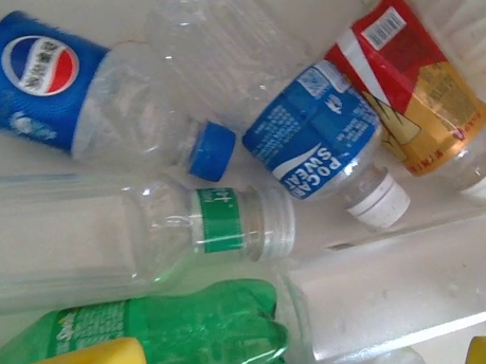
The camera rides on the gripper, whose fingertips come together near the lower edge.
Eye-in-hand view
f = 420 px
If we only count the gripper's forward direction, how far is the green bottle seen at (x=214, y=343) from the fingertips? Answer: 68 mm from the fingertips.
gripper axis vs the blue Pocari bottle seen at (x=301, y=117): inside 14 mm? (Y/N) Answer: N
What's the depth to the blue Pocari bottle seen at (x=301, y=117)? Answer: That's 195 mm.
do i go right to grab the green bottle seen at (x=214, y=343)? (Y/N) Answer: N
